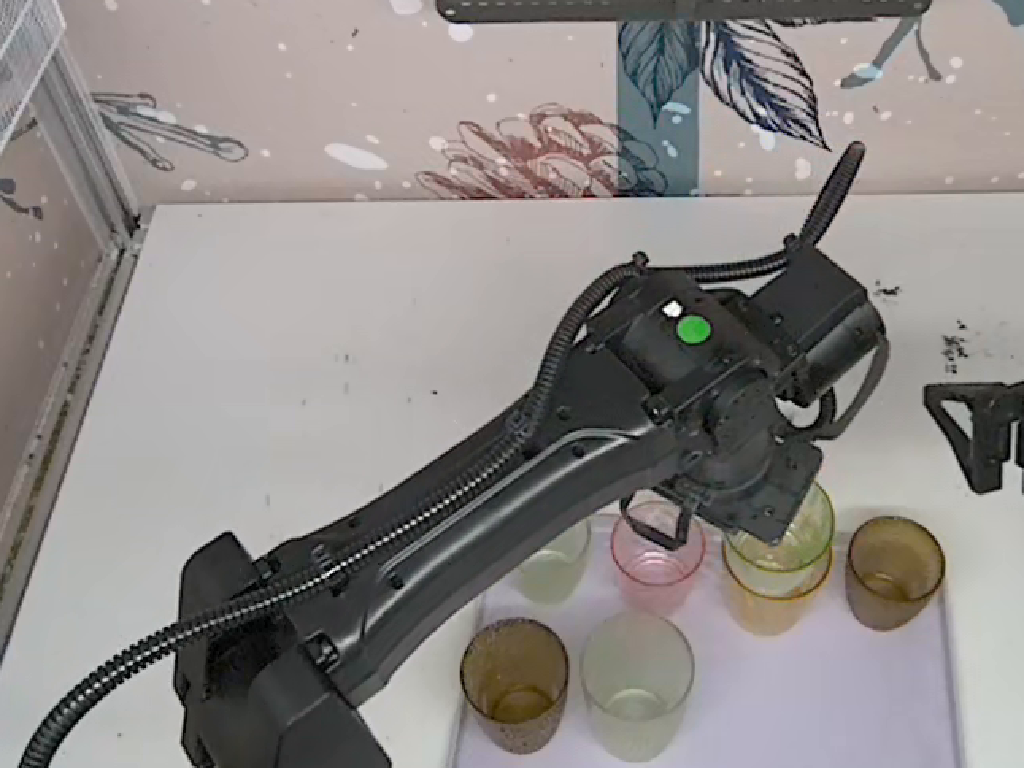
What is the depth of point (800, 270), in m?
0.601
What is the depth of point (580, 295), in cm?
54.5
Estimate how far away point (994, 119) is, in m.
1.197
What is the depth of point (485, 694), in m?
0.892
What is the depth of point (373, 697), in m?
0.471
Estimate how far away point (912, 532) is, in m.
0.898
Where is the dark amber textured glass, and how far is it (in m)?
(896, 565), 0.918 m
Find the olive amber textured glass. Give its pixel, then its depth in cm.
(516, 681), 87.5 cm
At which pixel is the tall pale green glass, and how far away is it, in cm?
(635, 664), 81.4 cm
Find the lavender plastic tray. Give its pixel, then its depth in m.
(824, 746), 0.865 m
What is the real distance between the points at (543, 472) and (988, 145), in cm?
86.3
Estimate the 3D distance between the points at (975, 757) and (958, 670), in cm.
6.7
